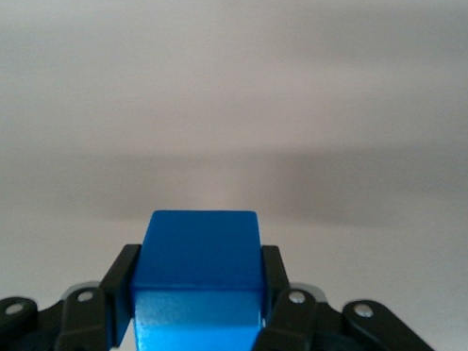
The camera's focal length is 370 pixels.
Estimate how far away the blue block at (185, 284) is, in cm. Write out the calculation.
Physical size ≈ 4.6 cm
Edge pixels: (131, 284), (263, 284)
Size in pixels = 263 - 131 = 132 px
Depth = focal length * physical size / size in pixels = 370 * 4.6 / 132 = 12.9 cm
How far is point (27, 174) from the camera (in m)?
0.299
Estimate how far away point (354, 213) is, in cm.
27.7
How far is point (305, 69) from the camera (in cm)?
24.2
